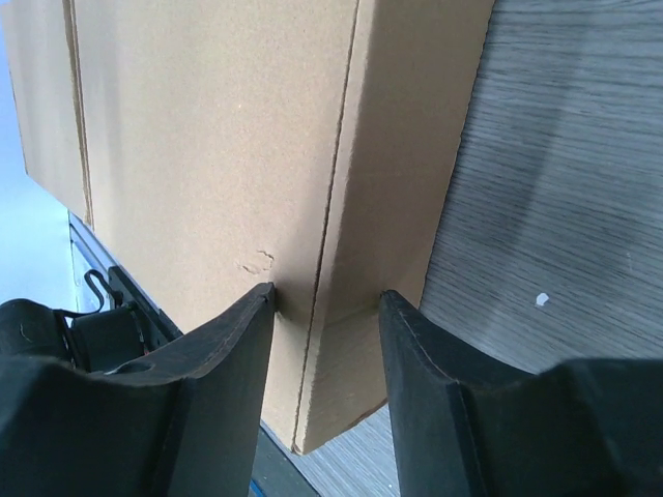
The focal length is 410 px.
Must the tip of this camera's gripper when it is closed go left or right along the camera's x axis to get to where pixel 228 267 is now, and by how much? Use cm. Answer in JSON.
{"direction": "left", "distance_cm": 4.1}

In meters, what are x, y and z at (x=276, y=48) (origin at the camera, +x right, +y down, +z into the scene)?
(-0.018, -0.062, 0.126)

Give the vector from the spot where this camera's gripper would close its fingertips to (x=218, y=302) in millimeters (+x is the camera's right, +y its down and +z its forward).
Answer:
(-48, 6, 30)

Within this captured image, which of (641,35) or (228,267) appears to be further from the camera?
(228,267)

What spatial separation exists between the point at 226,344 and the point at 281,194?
0.061 meters

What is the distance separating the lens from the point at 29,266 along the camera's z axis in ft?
2.023

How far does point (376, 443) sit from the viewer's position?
214 millimetres

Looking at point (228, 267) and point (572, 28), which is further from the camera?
point (228, 267)

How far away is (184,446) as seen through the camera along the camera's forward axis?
0.208 ft

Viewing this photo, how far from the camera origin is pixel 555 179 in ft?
0.432

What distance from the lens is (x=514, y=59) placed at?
135 mm

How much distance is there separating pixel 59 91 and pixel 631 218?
34.3 cm

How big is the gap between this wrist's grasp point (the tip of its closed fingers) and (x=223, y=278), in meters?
0.050

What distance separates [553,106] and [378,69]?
6.1cm

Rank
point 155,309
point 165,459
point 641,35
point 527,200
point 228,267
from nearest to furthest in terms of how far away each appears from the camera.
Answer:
point 165,459 < point 641,35 < point 527,200 < point 228,267 < point 155,309

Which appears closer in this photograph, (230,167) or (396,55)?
(396,55)

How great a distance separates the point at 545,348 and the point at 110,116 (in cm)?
24.6

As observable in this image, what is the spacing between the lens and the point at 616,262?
0.404ft

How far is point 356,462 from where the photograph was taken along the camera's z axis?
228mm

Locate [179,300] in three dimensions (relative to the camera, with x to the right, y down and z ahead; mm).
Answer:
(-79, 27, 208)

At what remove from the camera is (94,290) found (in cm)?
46.3

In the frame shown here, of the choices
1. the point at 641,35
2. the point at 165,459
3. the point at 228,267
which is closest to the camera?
the point at 165,459

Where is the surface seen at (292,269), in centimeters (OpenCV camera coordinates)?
(-1.4, 0.7, 13.9)

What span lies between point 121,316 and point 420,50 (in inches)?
16.10

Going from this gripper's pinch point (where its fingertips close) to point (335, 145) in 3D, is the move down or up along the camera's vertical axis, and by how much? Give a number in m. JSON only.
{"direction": "up", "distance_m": 0.047}

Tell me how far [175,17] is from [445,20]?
0.110 metres

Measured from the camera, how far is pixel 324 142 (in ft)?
0.390
